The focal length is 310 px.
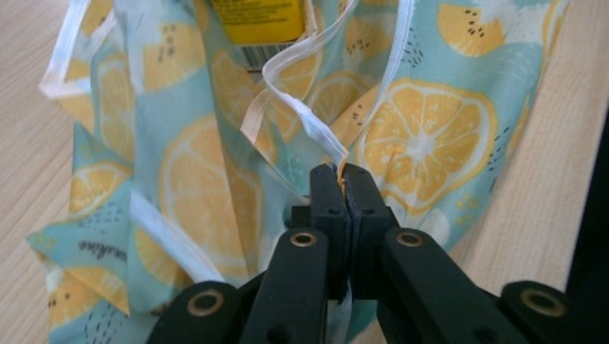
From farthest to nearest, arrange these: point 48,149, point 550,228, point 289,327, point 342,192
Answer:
point 48,149 > point 550,228 > point 342,192 > point 289,327

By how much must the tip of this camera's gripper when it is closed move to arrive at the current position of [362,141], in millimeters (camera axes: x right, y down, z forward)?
(15, -21, 20)

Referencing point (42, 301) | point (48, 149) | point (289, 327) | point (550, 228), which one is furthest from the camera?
point (48, 149)

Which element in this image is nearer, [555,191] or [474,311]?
[474,311]

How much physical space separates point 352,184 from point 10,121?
0.788 feet

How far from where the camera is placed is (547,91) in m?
0.154

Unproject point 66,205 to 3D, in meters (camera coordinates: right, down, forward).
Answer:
(-0.132, 0.019, 0.171)

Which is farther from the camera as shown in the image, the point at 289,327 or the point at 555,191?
the point at 555,191

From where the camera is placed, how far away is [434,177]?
0.385 ft

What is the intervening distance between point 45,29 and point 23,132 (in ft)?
0.318

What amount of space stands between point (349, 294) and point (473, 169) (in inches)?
2.78

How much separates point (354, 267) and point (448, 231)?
4.9 cm

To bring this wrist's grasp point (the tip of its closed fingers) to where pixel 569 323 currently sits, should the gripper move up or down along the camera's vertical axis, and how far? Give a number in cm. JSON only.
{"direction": "down", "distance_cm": 1.7}

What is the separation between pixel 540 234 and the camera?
129 millimetres

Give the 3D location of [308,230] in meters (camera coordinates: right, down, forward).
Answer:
(0.001, 0.014, 0.076)

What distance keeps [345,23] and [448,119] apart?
0.064m

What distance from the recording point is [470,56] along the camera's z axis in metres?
0.145

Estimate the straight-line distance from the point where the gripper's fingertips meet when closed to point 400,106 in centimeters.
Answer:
5.8

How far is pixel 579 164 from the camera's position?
13.7 centimetres

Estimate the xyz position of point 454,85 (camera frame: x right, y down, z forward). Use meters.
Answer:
(0.067, -0.039, 0.139)

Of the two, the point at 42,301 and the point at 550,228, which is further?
the point at 42,301

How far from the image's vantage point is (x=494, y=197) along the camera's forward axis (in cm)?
13.7

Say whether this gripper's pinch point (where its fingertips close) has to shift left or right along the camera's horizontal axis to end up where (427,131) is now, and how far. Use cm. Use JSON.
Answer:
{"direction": "right", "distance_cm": 4.3}

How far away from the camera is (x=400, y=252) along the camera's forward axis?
0.218ft

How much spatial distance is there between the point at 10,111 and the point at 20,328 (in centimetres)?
14.6

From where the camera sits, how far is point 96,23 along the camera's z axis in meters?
0.158

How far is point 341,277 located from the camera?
0.083m
